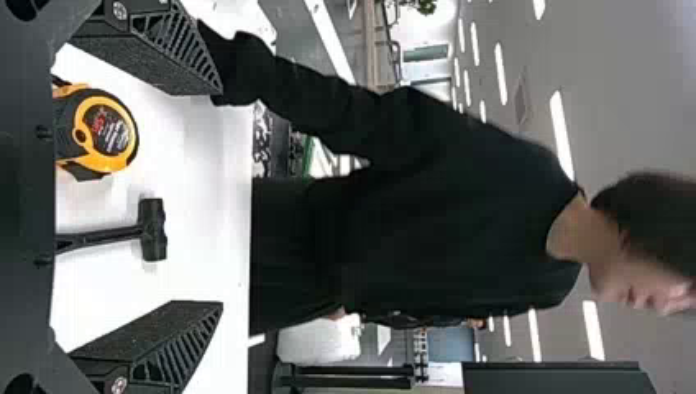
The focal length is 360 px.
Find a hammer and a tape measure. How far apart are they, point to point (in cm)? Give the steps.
Hammer: at (146, 232), depth: about 39.2 cm
Tape measure: at (96, 135), depth: about 30.5 cm
Gap across the image: about 9.3 cm
Depth gap = 39.2 - 30.5 = 8.7 cm
Total distance = sqrt(gap across the image^2 + depth gap^2) = sqrt(9.3^2 + 8.7^2) = 12.7 cm
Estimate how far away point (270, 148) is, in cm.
254.4
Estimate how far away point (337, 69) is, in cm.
471.7
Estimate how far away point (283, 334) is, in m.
2.374
